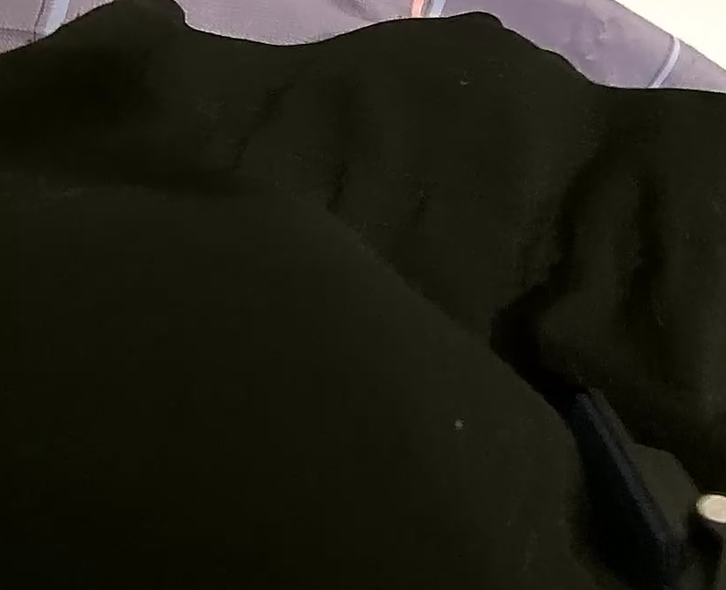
Between the point at (598, 248) and the point at (658, 40), the more distant from the lens is the point at (658, 40).
The point at (653, 83) and the point at (88, 372) differ in depth, and the closer of them is the point at (88, 372).
Out of the point at (297, 406) and the point at (680, 234), closest to the camera is the point at (297, 406).
From the lens, the point at (509, 223) is about one hundred thirty-seven millimetres away.
As the crow flies, the point at (658, 40) to the point at (509, 223) is two hundred fifty-five millimetres.
